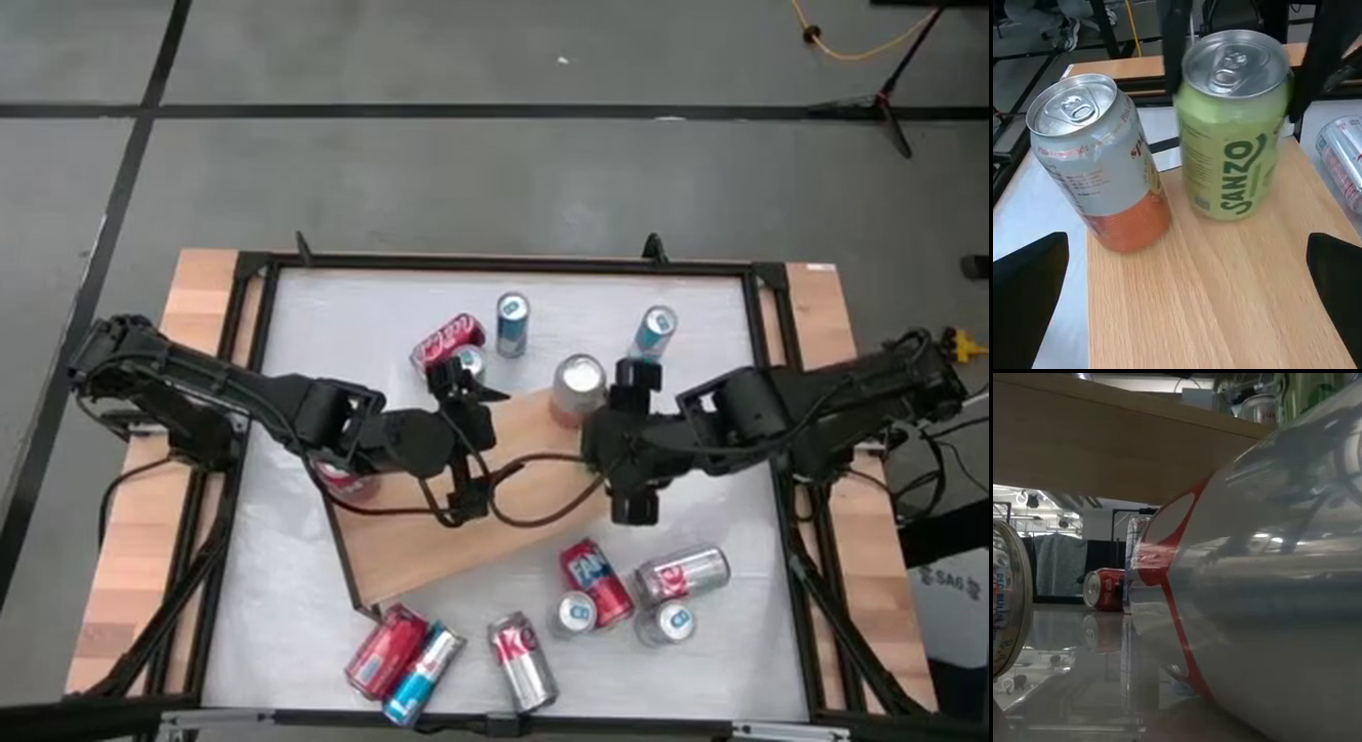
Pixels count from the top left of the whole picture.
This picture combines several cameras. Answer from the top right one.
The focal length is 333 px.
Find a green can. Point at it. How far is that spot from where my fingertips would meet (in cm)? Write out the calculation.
Where the fingertips would meet: pixel (1185, 245), depth ~ 11.0 cm
Green can: pixel (1236, 123), depth ~ 17.6 cm
Forward = object depth - fingertip depth = 17.6 - 11.0 = 6.6 cm
Right of the fingertips ~ 3.3 cm
Down from the fingertips ~ -5.3 cm
Total distance = sqrt(forward**2 + right**2 + down**2) = sqrt(6.6**2 + 3.3**2 + (-5.3)**2) = 9.1 cm
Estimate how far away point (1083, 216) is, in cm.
22.4
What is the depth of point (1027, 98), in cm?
240.2
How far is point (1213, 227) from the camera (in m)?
0.256
